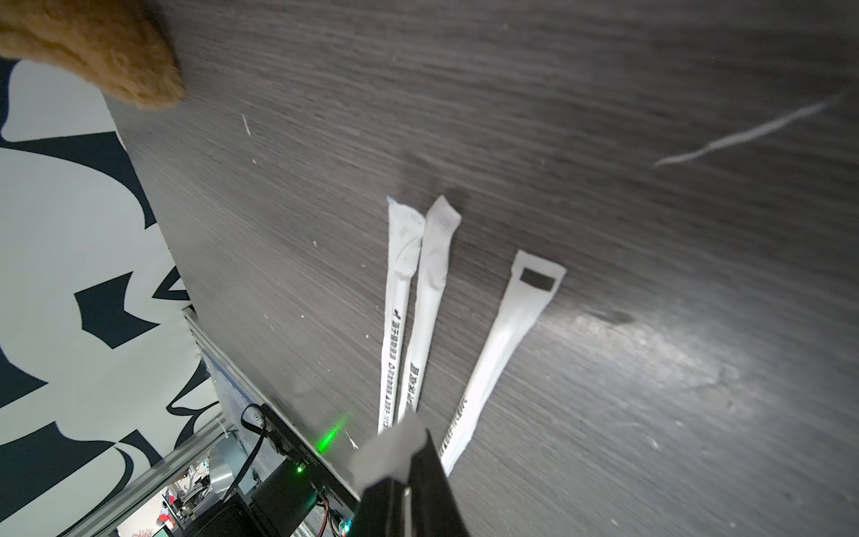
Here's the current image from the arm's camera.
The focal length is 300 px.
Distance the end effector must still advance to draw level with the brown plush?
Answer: ~11.6cm
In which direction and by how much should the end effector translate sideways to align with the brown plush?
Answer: 15.7cm left
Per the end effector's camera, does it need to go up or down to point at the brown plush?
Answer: up
